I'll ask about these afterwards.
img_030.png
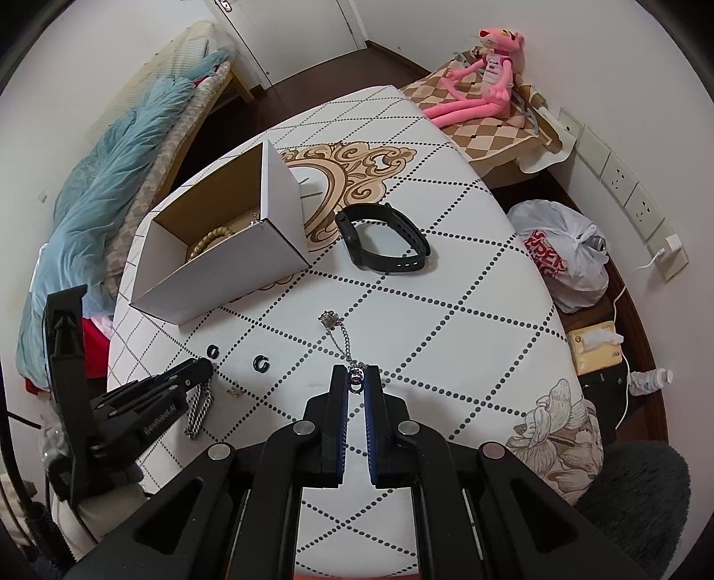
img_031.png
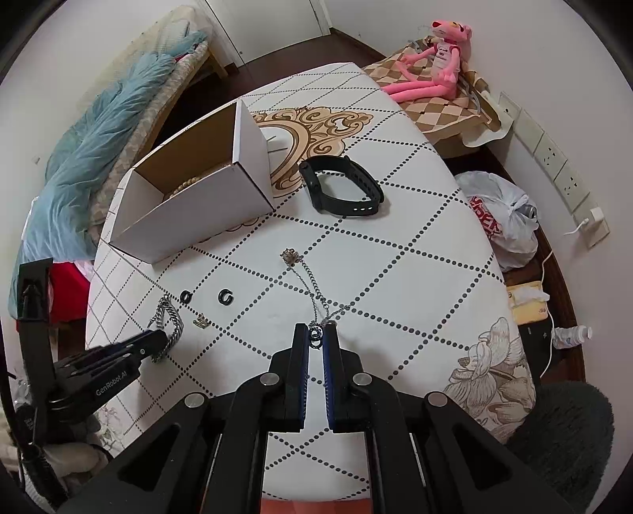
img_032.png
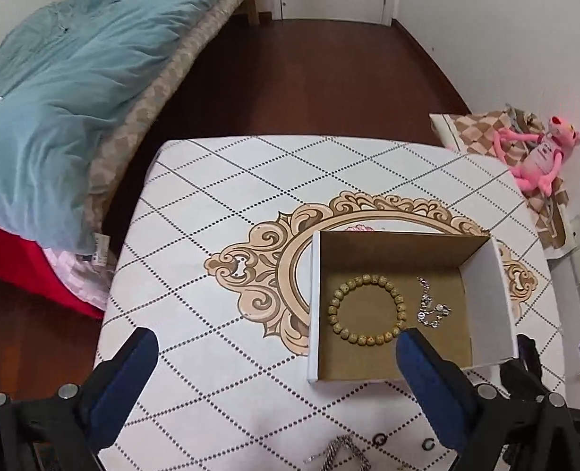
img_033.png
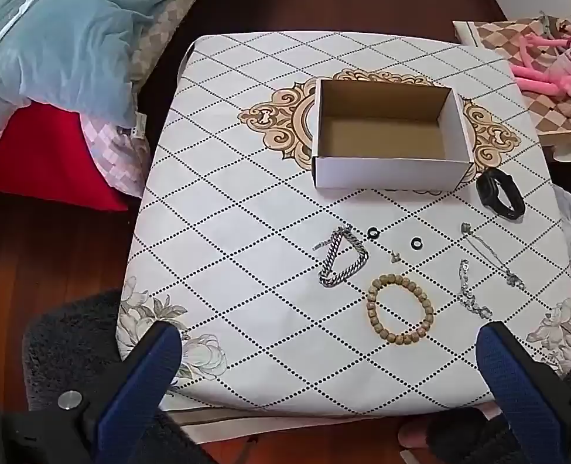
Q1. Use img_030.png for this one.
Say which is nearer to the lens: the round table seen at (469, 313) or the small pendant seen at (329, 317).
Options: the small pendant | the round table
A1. the round table

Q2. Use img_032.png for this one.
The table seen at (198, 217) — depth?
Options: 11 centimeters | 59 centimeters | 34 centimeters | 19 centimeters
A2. 34 centimeters

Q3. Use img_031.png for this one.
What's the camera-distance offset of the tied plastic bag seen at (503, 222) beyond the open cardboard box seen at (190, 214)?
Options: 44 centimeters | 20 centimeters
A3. 20 centimeters

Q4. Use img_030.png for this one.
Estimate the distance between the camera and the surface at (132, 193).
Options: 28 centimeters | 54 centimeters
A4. 54 centimeters

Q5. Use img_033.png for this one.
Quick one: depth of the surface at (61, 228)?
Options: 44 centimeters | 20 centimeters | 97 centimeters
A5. 97 centimeters

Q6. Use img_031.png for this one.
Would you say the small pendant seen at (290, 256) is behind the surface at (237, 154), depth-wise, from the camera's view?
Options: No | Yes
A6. Yes

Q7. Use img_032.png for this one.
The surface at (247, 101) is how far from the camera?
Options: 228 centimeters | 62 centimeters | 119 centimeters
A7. 119 centimeters

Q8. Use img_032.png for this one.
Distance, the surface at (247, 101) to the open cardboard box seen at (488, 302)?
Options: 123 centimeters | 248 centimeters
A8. 123 centimeters

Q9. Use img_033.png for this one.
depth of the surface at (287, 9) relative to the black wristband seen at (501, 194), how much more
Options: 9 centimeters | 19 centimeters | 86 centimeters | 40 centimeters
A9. 86 centimeters

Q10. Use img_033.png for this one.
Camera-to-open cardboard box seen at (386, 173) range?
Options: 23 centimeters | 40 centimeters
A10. 40 centimeters

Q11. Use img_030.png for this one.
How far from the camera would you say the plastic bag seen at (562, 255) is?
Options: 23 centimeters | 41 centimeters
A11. 41 centimeters

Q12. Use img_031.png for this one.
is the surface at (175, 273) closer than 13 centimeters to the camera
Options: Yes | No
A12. No

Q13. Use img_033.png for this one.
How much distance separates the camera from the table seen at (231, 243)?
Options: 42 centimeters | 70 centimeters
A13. 42 centimeters

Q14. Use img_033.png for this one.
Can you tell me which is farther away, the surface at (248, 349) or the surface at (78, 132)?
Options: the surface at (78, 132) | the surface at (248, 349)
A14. the surface at (78, 132)

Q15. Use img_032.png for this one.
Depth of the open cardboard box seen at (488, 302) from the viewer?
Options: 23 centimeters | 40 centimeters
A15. 23 centimeters

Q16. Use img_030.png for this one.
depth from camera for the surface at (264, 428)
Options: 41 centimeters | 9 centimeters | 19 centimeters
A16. 19 centimeters

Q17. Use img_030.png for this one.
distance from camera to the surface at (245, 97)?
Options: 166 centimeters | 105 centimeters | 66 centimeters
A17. 166 centimeters

